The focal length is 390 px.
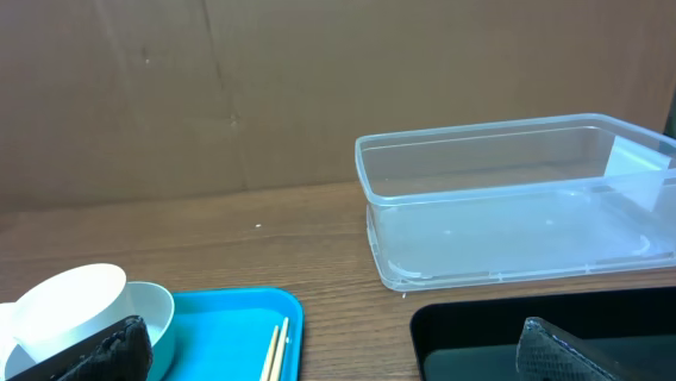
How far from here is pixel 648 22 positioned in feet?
1.740

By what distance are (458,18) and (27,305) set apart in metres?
0.565

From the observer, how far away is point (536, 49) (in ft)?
1.795

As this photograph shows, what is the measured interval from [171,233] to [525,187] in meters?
0.455

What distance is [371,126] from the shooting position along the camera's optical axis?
599 millimetres

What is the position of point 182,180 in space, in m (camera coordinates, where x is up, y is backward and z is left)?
(0.017, -0.646, 0.262)

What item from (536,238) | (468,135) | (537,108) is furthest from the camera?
(537,108)

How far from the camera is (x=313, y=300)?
15.25 inches

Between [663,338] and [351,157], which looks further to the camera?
[351,157]

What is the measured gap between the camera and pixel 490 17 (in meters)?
0.529

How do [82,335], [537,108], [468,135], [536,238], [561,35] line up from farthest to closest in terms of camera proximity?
1. [537,108]
2. [561,35]
3. [468,135]
4. [536,238]
5. [82,335]

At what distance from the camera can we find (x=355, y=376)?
30.0cm

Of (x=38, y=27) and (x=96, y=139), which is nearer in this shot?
(x=38, y=27)

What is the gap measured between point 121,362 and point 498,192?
31.3 cm

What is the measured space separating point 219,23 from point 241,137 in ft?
0.548

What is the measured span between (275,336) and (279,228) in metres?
0.207

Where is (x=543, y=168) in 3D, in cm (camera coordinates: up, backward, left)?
(3.0, -52.4, -27.7)

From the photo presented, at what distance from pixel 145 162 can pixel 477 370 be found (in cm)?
57.4

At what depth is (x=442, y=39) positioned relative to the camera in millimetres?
542

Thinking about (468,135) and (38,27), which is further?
(38,27)

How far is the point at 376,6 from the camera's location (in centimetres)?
52.3

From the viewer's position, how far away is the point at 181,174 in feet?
2.102

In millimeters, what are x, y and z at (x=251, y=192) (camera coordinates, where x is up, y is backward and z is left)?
(-3, -647, 145)
